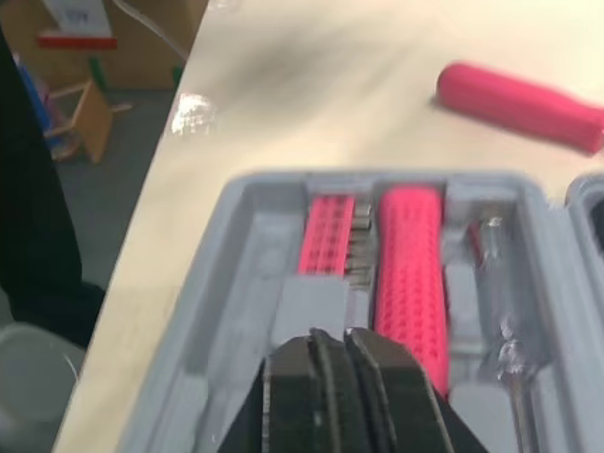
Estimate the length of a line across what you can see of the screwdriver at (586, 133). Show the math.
Real span ≈ 2.1 cm
Opposite edges: (581, 150), (595, 105)
Span in the image = √((595 − 581)² + (150 − 105)²) = 47 px
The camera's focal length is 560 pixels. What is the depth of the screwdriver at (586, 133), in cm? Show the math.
Distance from the camera = focal length × real span / span in the image = 560 × 2.1 / 47 = 25.0 cm
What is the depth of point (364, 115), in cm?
29.0
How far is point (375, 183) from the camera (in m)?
0.214
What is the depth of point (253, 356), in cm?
17.9
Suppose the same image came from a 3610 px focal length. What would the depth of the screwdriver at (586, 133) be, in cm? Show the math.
Distance from the camera = focal length × real span / span in the image = 3610 × 2.1 / 47 = 161.3 cm
